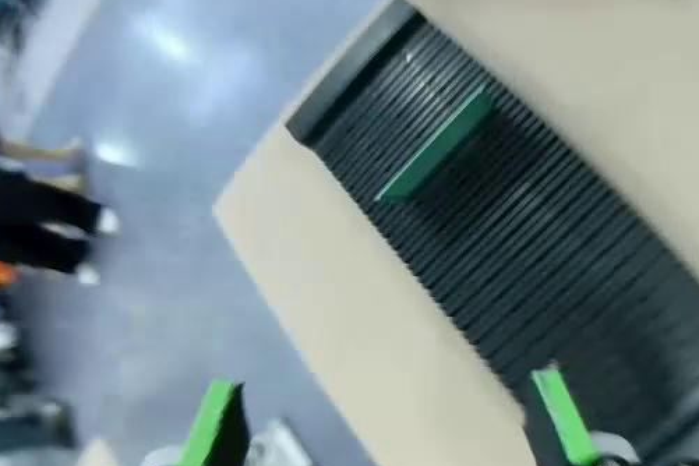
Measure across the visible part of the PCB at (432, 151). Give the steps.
True span ≈ 12.7 cm
Edge pixels: (386, 200), (488, 95)
Span in the image = √((488 − 386)² + (200 − 95)²) = 146 px
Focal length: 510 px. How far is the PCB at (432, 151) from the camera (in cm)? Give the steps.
Depth = focal length × true span ÷ span in the image = 510 × 12.7 ÷ 146 = 44.4 cm
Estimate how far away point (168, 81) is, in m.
2.102
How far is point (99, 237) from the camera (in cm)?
229.9
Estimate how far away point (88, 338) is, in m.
2.340
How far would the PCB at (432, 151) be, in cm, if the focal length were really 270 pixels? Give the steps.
Depth = focal length × true span ÷ span in the image = 270 × 12.7 ÷ 146 = 23.5 cm
